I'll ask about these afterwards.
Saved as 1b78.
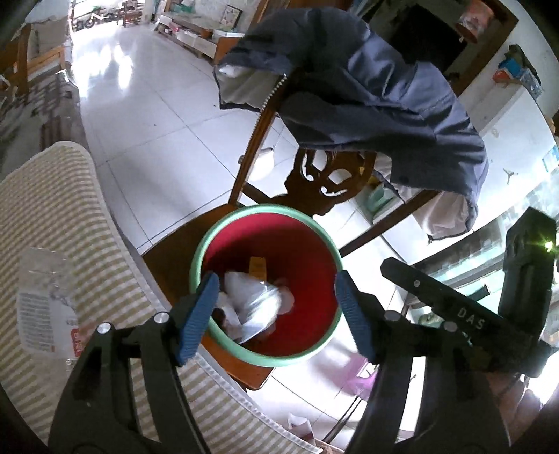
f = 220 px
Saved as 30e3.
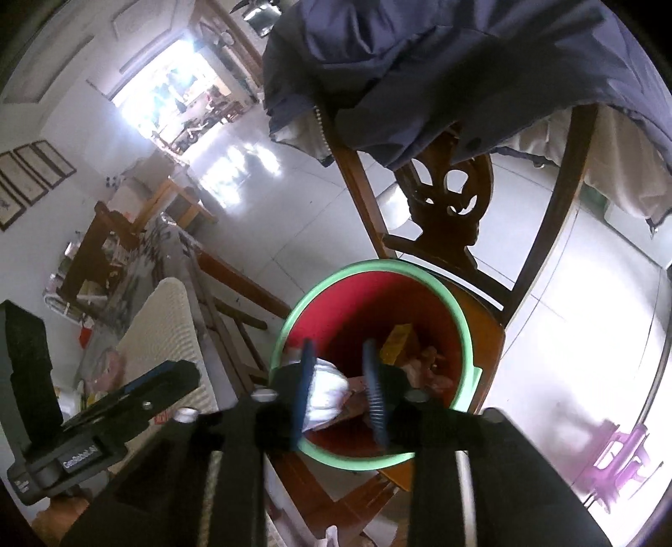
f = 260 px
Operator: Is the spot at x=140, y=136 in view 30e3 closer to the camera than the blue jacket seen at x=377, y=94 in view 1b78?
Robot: Nope.
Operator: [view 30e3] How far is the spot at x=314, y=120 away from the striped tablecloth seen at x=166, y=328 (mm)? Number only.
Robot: 449
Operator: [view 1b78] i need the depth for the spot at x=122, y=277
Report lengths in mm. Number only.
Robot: 156
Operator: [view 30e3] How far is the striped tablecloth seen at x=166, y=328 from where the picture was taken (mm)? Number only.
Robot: 342
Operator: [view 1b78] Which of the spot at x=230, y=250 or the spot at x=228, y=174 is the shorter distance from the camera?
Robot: spot at x=230, y=250
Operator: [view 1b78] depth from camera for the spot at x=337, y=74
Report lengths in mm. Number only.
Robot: 281
